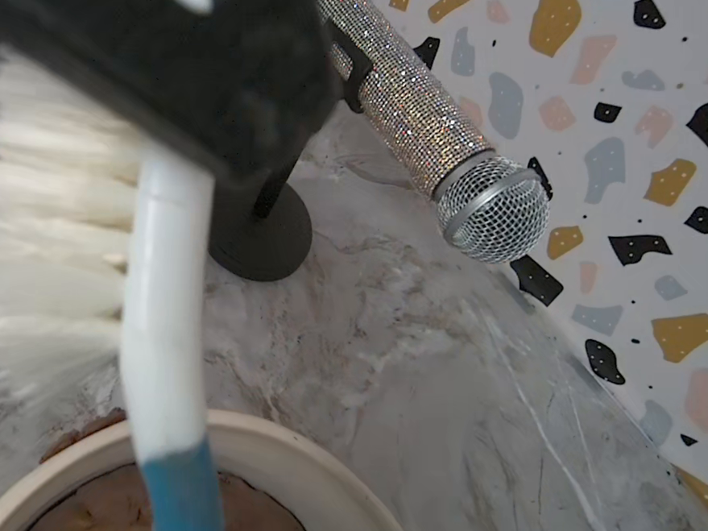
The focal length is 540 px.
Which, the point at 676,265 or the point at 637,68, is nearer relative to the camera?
the point at 637,68

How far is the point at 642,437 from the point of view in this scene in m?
0.61

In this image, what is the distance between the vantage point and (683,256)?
568mm

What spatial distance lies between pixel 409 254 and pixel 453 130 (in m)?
0.28

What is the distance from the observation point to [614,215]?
58.6cm

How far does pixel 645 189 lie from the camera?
565mm

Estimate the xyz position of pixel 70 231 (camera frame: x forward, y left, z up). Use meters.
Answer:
(0.065, 0.037, 0.004)

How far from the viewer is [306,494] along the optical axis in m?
0.26

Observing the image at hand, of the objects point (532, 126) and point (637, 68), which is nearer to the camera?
point (637, 68)

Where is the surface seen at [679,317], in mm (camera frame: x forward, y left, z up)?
(588, -279, -45)

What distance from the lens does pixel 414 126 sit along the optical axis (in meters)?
0.32

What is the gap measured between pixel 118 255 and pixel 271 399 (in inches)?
14.59

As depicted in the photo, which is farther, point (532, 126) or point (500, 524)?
point (532, 126)

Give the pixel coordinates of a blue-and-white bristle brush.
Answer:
(166,303)

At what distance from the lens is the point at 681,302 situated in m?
0.58

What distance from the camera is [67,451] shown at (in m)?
0.18

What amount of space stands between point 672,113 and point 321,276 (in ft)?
1.01
